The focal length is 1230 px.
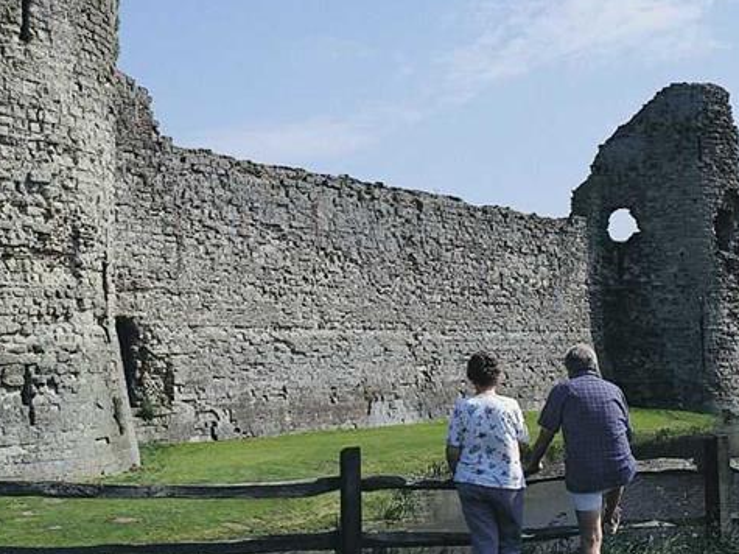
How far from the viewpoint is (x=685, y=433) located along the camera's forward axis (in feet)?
92.9

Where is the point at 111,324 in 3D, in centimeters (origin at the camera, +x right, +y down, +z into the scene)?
(-368, 68, 1729)

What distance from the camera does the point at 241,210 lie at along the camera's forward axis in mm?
23668

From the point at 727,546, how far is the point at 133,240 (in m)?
13.5

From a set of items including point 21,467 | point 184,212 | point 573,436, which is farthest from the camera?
point 184,212

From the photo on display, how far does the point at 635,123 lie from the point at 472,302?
8768mm

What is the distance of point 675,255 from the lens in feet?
117

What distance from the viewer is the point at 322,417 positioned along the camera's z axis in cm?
2525

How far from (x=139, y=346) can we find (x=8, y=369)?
19.3ft

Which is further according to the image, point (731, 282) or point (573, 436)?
point (731, 282)

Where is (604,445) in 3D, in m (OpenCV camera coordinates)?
(1.57, 1.13, 8.42)

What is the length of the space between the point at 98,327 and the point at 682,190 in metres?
22.7

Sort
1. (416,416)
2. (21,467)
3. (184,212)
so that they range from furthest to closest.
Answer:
(416,416)
(184,212)
(21,467)

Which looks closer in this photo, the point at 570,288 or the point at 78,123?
the point at 78,123

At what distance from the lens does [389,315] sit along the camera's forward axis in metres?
28.0

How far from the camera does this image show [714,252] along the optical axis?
35.6 meters

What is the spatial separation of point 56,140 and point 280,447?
7.23 metres

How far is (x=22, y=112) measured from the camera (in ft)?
50.3

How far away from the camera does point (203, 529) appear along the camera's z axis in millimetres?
12437

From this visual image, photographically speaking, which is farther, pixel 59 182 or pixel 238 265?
pixel 238 265

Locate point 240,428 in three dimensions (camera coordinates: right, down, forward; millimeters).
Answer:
(-2391, 2812, 22650)

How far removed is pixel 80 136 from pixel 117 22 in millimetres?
2498

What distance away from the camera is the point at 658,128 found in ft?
117
